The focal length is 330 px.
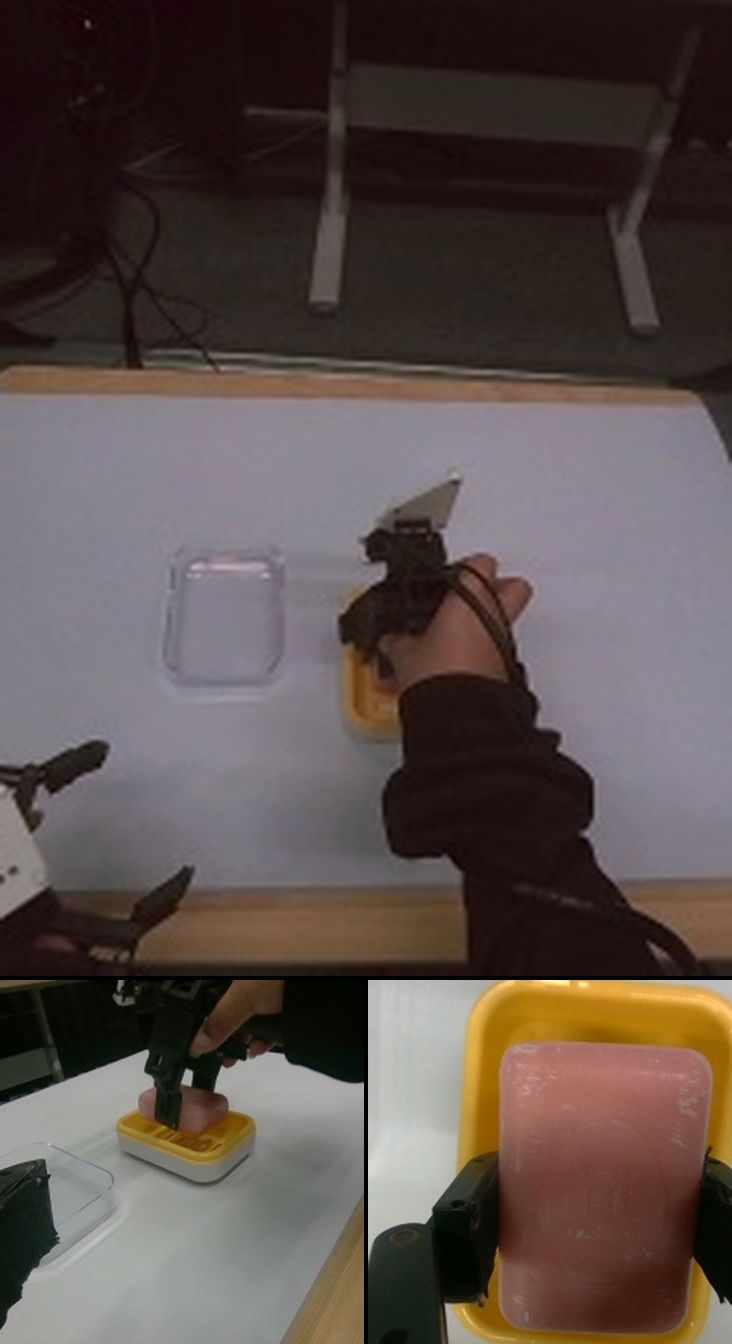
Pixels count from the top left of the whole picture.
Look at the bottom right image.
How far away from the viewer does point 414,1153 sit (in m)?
0.15

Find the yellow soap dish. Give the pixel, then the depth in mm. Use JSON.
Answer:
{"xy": [602, 1009], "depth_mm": 110}

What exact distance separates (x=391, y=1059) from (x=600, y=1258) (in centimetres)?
12.9

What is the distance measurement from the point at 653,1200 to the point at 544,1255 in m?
0.03

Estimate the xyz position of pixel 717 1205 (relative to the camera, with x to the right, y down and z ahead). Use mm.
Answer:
(36, 9, 69)

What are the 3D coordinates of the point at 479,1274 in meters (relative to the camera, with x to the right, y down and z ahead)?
(-0.014, 0.023, 0.067)

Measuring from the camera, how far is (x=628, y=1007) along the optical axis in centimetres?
10.8

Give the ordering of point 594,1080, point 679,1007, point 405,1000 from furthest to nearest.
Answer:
point 405,1000 > point 679,1007 > point 594,1080

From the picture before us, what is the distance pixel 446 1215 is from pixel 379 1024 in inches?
4.78

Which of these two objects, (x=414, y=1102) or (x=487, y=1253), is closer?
(x=487, y=1253)

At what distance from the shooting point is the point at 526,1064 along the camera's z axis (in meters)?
0.07

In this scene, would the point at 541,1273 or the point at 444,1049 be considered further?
the point at 444,1049

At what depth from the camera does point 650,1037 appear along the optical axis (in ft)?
0.39

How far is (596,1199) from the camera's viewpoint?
0.238 feet

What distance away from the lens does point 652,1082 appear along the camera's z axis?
0.223ft

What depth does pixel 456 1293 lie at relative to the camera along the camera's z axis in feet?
0.22

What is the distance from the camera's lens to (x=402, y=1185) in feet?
0.51

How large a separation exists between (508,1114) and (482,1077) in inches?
1.80
